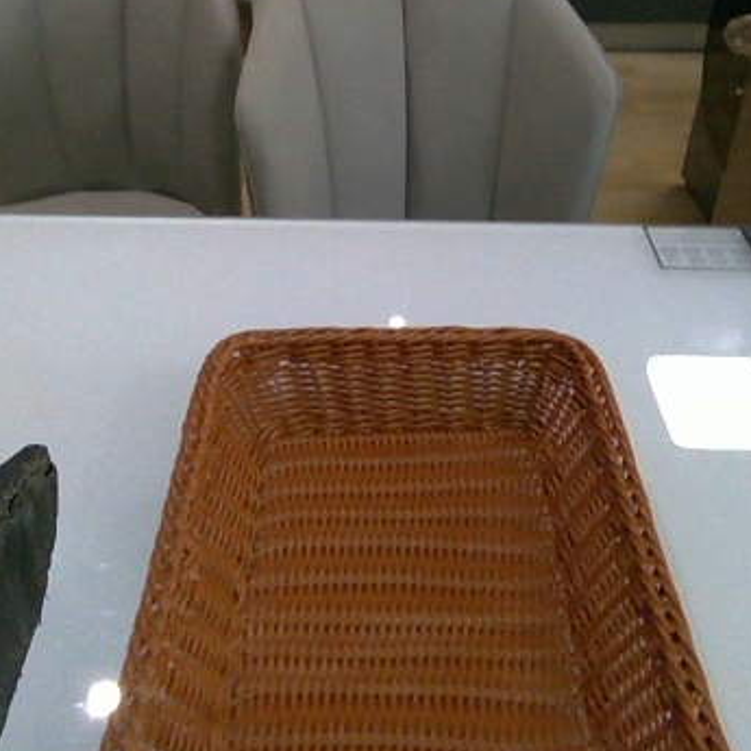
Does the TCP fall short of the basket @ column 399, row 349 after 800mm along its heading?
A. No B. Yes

A.

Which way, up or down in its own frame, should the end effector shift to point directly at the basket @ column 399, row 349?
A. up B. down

B.

